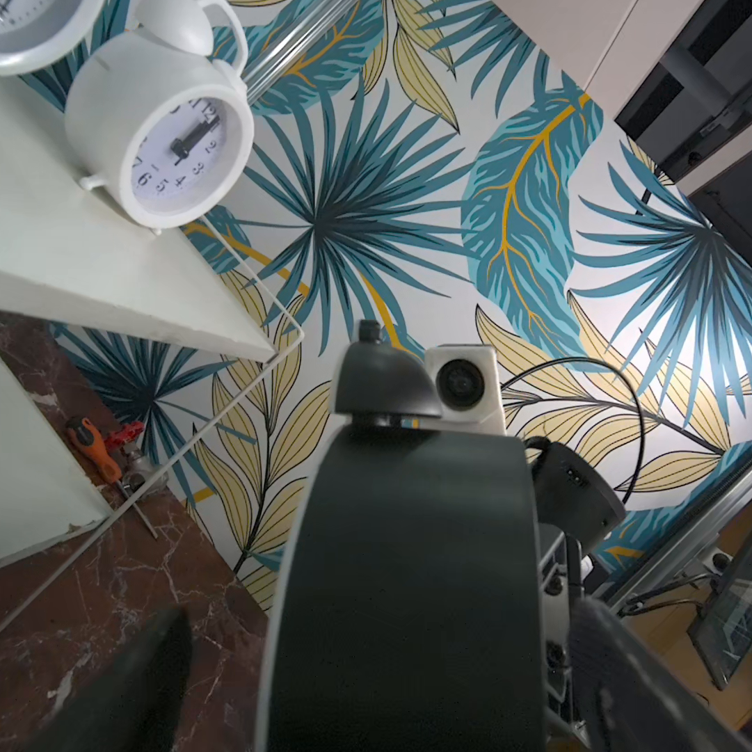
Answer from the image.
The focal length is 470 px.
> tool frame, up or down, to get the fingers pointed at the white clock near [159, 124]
It's up.
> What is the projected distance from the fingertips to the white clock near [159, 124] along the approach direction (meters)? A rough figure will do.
Around 0.20 m forward.
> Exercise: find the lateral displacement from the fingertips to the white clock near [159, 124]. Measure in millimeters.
Maybe 111 mm to the left.
